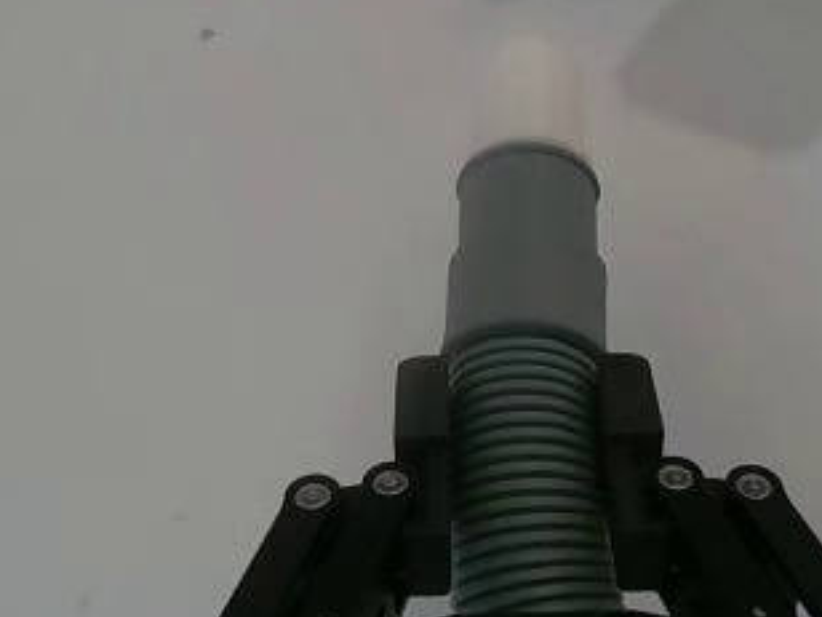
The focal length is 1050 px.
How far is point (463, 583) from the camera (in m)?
0.141
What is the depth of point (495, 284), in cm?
16.6
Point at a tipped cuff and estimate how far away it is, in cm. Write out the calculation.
Location: (524, 252)
Edges: (457, 245), (596, 245)
Size in pixels = 596 - 457 = 139 px
Real size ~ 2.3 cm
Distance from the camera = focal length * real size / size in pixels = 1050 * 2.3 / 139 = 17.4 cm
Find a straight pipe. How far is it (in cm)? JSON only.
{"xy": [524, 519], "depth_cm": 14.2}
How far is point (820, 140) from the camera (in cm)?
24.0
